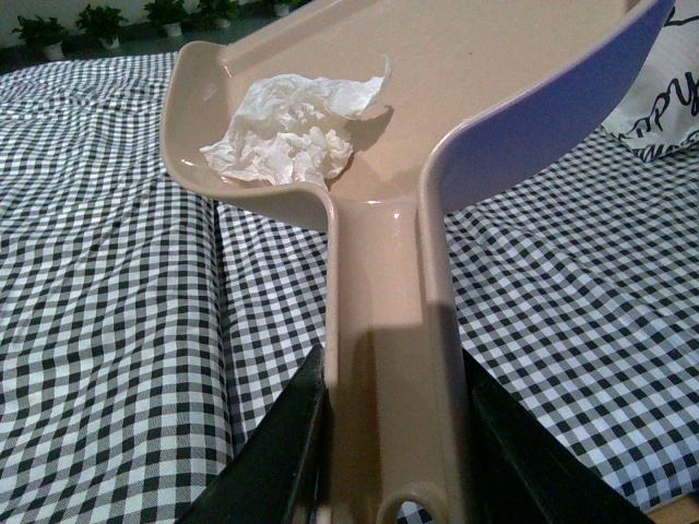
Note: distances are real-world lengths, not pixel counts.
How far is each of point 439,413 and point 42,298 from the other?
514mm

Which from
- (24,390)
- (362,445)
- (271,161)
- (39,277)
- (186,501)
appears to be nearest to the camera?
(362,445)

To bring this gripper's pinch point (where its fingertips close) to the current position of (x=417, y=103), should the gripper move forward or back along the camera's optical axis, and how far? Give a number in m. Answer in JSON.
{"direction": "forward", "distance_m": 0.090}

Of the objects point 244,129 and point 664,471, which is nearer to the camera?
point 244,129

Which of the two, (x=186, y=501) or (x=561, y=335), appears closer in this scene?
(x=186, y=501)

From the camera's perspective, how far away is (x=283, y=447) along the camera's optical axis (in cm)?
6.8

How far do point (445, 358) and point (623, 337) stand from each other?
0.46 m

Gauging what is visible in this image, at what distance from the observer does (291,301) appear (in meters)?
0.54

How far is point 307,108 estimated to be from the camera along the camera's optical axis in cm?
19.9

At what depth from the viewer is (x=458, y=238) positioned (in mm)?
595

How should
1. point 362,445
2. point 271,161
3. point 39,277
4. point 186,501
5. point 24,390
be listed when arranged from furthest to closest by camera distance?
1. point 39,277
2. point 24,390
3. point 186,501
4. point 271,161
5. point 362,445

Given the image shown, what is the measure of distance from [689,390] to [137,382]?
49.6 centimetres

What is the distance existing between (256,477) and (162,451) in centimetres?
31.0

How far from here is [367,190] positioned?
7.13 inches

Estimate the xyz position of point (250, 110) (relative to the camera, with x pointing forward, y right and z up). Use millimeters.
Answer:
(207, -46, 74)

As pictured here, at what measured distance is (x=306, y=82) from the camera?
8.07 inches

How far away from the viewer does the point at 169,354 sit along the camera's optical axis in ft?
1.31

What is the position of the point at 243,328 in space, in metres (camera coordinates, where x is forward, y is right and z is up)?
(0.506, -0.122, -0.071)

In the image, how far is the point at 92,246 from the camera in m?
0.53

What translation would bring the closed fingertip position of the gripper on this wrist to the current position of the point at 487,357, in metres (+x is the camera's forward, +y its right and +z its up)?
(0.350, 0.136, -0.073)

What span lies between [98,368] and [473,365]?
0.42 meters

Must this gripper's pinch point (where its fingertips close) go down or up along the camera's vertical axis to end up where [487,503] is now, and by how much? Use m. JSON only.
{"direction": "down", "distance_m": 0.020}

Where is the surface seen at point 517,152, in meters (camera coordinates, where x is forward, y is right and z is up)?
(0.119, 0.047, 0.032)

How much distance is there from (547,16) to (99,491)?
0.40 metres

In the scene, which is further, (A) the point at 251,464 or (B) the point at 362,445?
(B) the point at 362,445

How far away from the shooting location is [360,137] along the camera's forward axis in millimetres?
194

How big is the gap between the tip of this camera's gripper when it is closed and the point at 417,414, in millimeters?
16
